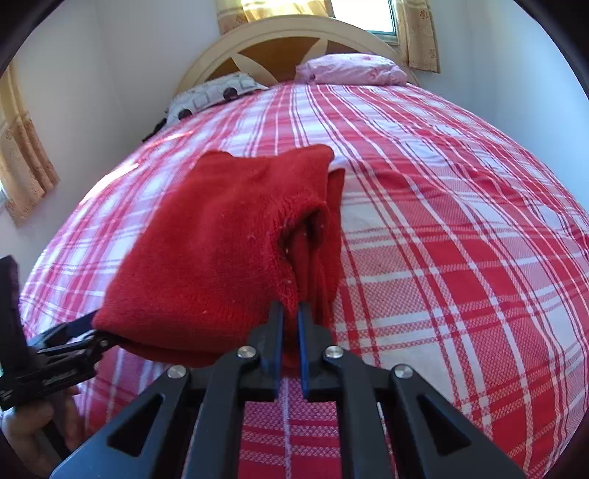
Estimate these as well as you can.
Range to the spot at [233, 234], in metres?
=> Looks like 0.144 metres.
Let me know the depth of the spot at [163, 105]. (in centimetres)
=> About 137.6 centimetres.
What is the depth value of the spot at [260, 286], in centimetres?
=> Looks like 12.1 centimetres.
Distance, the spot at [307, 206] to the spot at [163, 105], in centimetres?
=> My estimate is 201.6 centimetres.
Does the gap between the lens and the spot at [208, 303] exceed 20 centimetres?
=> no
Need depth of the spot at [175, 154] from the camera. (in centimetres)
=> About 51.5 centimetres.
